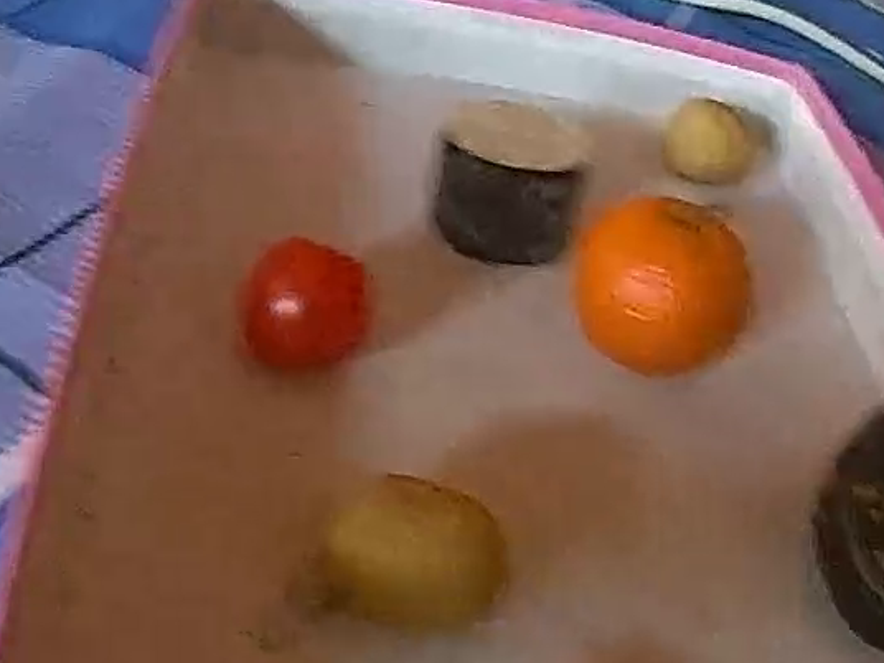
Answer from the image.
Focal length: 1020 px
[request] Would the gripper, opening to 3.7 cm, be too small for the red tomato at (302, 292)? True or false?
[reply] False.
[request] Holding the camera still, in which sideways direction must the red tomato at (302, 292) be moved to be centred in the image?
[reply] Right.
